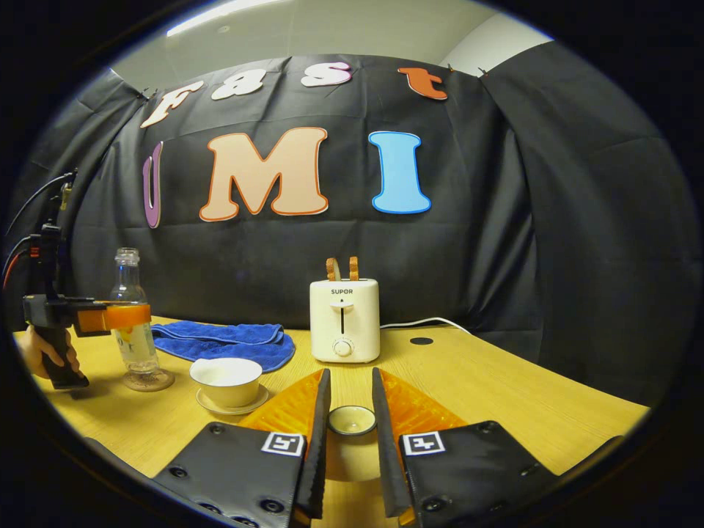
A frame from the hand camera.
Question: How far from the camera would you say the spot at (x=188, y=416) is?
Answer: 17.4 centimeters

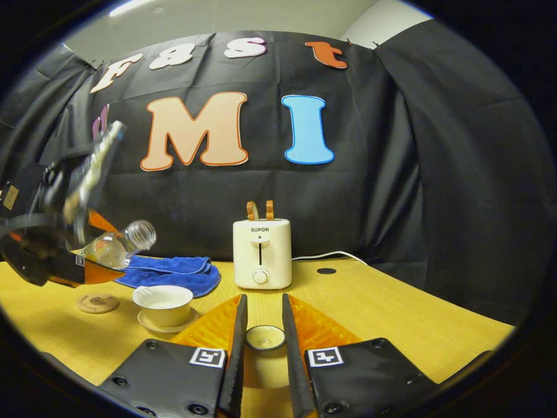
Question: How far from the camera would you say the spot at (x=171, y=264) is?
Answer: 46.7 centimeters

